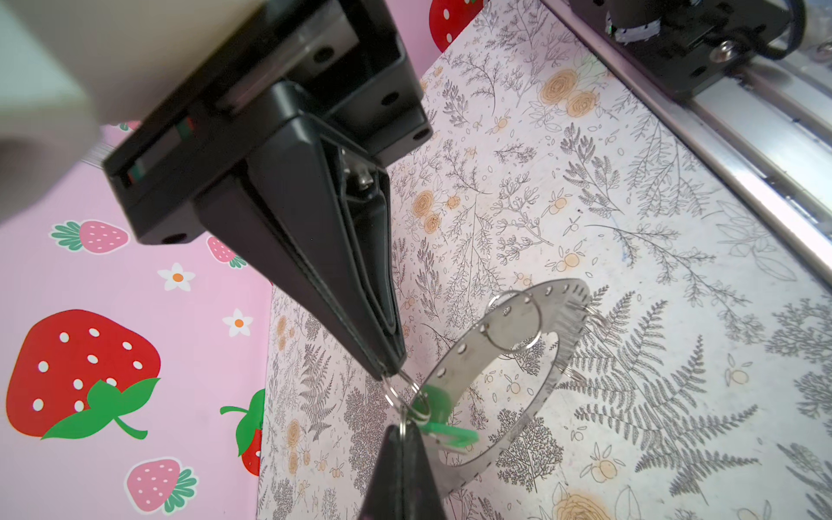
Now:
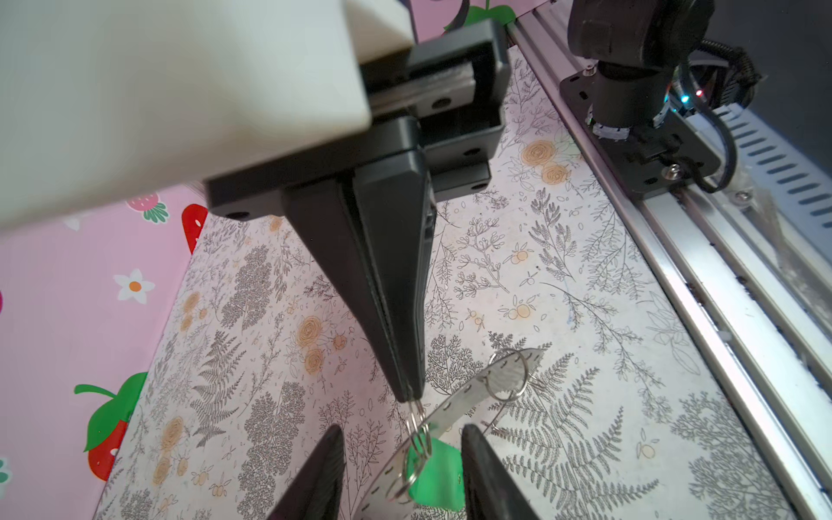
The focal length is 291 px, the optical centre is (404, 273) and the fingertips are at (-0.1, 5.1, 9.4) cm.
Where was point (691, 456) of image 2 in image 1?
[796, 373]
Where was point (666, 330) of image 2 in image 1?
[744, 240]
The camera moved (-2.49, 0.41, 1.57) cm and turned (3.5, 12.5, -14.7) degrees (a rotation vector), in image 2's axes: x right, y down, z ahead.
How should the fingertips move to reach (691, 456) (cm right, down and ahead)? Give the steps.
In image 1: (796, 373)
Lens distortion: small
Corrected for the turn = (796, 373) rotated by (-3.5, -12.5, 14.7) degrees = (634, 442)
Parallax in x = 634 − 691 = -57 px
Pixels from centre = 634 − 404 = 230 px
Depth = (focal length × move right − pixels from centre × move ahead) / parallax = (291 × (-2.49) − 230 × 1.57) / (-57) = (-724.59 − 361.1) / (-57) = -1085.69 / (-57) = 19.0 cm
Right of the camera ≈ 18.9 cm
Down from the camera ≈ 11.1 cm
From the fingertips = (right, down, depth) − fingertips = (18.9, 11.1, 19.0) − (-0.1, 5.1, 9.4) = (19.0, 6.0, 9.6) cm
Between the fingers? no
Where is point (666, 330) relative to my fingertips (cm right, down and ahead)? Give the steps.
In image 1: (744, 240)
Lens distortion: small
Corrected for the turn = (744, 240) rotated by (-3.5, -12.5, 14.7) degrees = (620, 326)
Parallax in x = 620 − 666 = -46 px
Pixels from centre = 620 − 404 = 216 px
Depth = (focal length × move right − pixels from centre × move ahead) / parallax = (291 × (-2.49) − 216 × 1.57) / (-46) = (-724.59 − 339.12) / (-46) = -1063.71 / (-46) = 23.1 cm
Right of the camera ≈ 20.9 cm
Down from the camera ≈ 4.2 cm
From the fingertips = (right, down, depth) − fingertips = (20.9, 4.2, 23.1) − (-0.1, 5.1, 9.4) = (21.0, -0.9, 13.7) cm
Between the fingers? no
